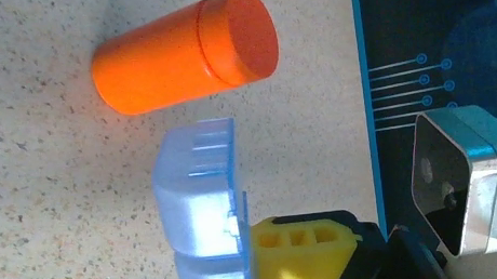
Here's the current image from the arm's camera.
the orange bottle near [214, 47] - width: 4.7 cm
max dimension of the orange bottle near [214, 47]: 11.8 cm
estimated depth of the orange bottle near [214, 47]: 21.7 cm
